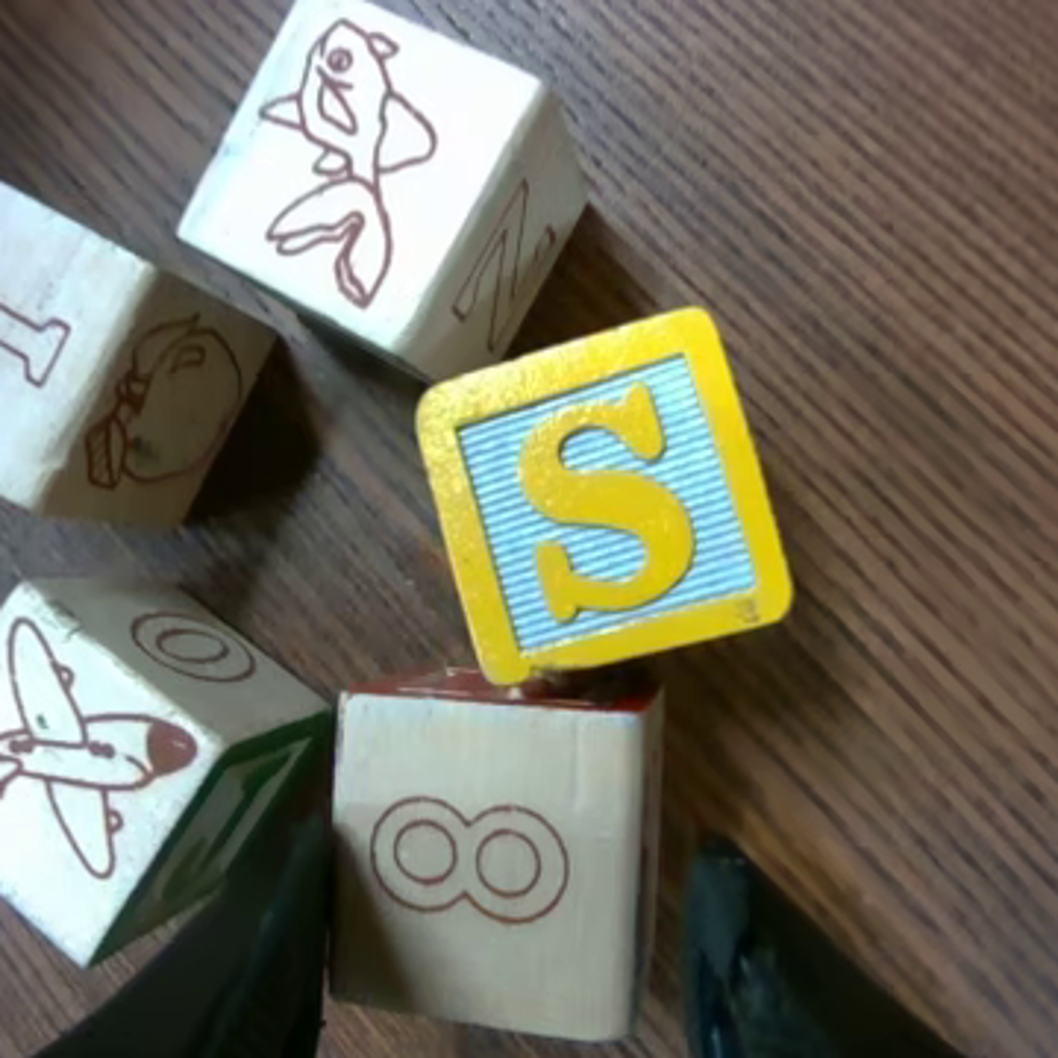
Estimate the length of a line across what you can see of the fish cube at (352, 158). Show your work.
True size ≈ 3.9 cm
Edges: (246, 100), (550, 266)
Apparent size = √((550 - 246)² + (266 - 100)²) = 346 px
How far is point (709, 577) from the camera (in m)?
0.086
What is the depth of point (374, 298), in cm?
9.5
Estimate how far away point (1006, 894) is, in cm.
10.7
